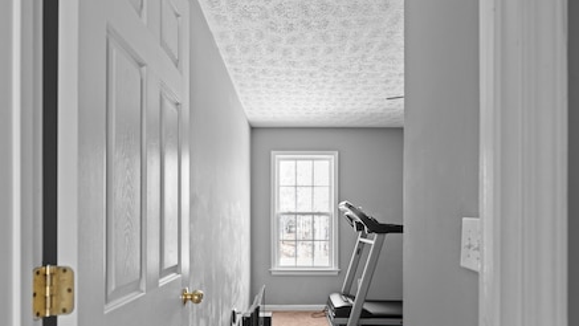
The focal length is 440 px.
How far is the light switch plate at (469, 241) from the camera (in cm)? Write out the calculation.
Edges: (471, 217), (470, 270)
True size ~ 11.5 cm
Size in the image = sqrt((471 - 470)**2 + (270 - 217)**2) = 53 px
Depth = focal length * true size / size in the image = 440 * 11.5 / 53 = 95.5 cm
